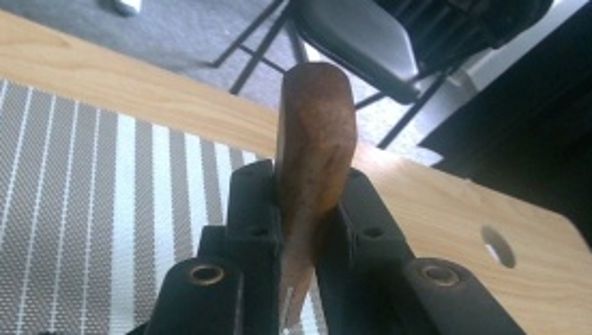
Looking at this photo, what's the depth of the spot at [539, 288] in cm?
48.8cm from the camera.
Where in the image can you see a brown handle?
[316, 140]
